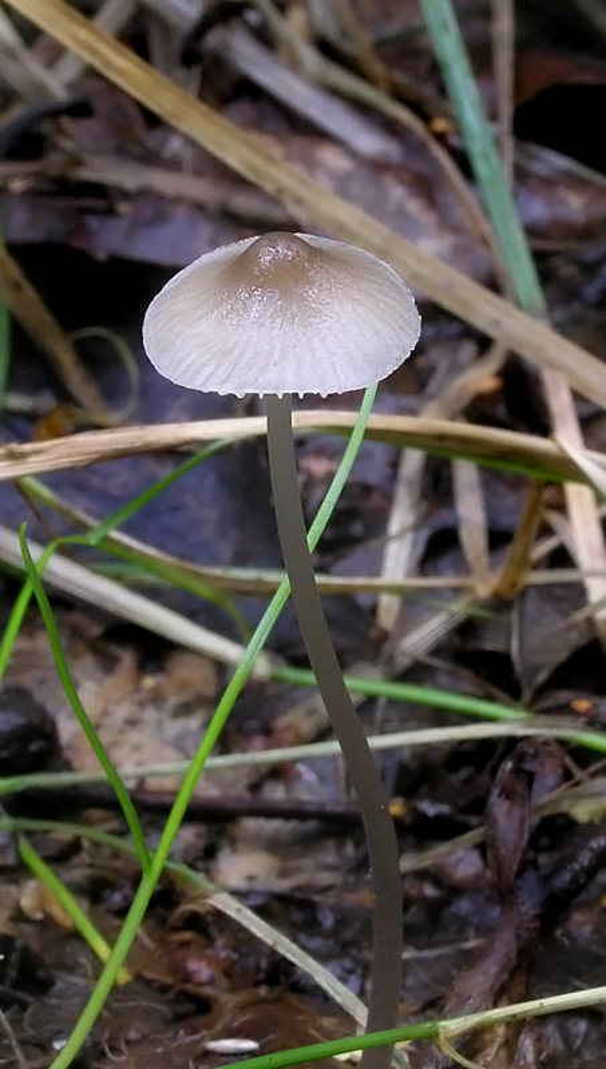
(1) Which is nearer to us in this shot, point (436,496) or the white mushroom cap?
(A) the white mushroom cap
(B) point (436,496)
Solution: (A) the white mushroom cap
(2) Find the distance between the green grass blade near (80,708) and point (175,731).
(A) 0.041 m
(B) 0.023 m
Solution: (A) 0.041 m
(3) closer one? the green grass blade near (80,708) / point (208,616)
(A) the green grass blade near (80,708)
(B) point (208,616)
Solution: (A) the green grass blade near (80,708)
